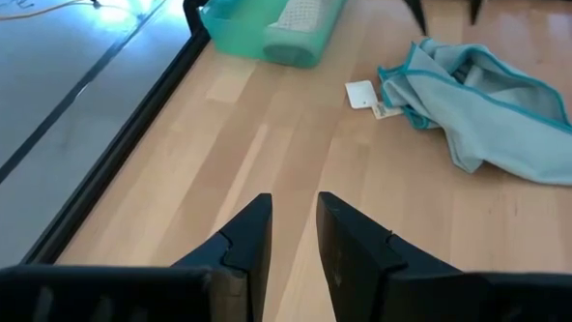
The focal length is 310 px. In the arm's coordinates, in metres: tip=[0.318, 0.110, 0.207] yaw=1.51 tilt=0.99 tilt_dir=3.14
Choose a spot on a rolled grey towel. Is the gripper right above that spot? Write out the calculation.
Rolled grey towel: pixel (303, 8)
Where the gripper would land: (299, 315)
Offset right in the image ≈ 0.033 m
Offset up in the image ≈ 0.404 m
Image right, in the arm's axes = (cos(yaw), sin(yaw)) = (cos(1.51), sin(1.51)) = (0.061, 0.998)
Image up, in the arm's axes = (-sin(yaw), cos(yaw)) = (-0.998, 0.061)
Move = offset right × image right + offset up × image up = 0.033 × (0.061, 0.998) + 0.404 × (-0.998, 0.061) = (-0.401, 0.058) m
Goal = tip + move = (0.318, 0.110) + (-0.401, 0.058) = (-0.083, 0.168) m
Distance to move = √((-0.401)² + 0.058²) = 0.405 m
Lined up (within 0.02 m)? 0.405 ≥ 0.02, so no
